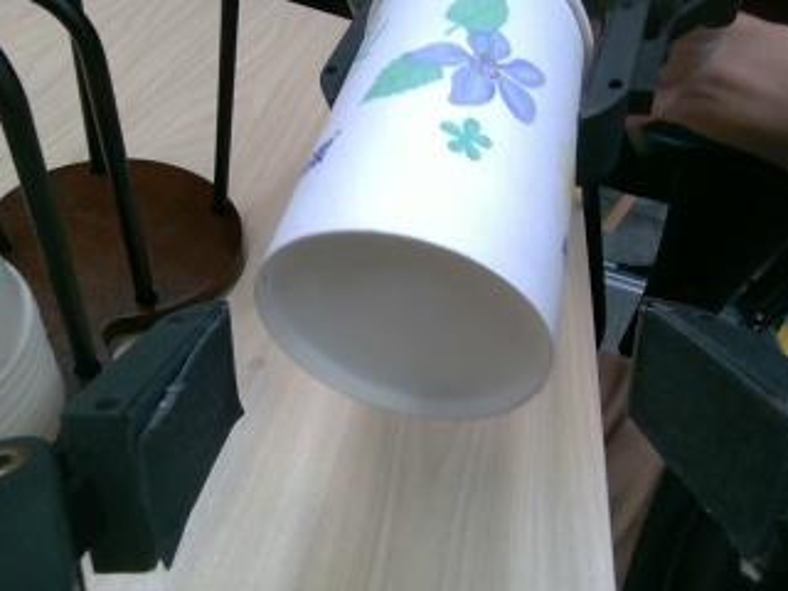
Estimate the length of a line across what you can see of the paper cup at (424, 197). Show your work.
Actual size ≈ 4.7 cm
Edge pixels: (301, 182), (568, 216)
Apparent size = √((568 - 301)² + (216 - 182)²) = 269 px
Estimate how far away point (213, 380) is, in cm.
8.9
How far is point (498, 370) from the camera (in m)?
0.094
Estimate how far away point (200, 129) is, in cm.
32.5
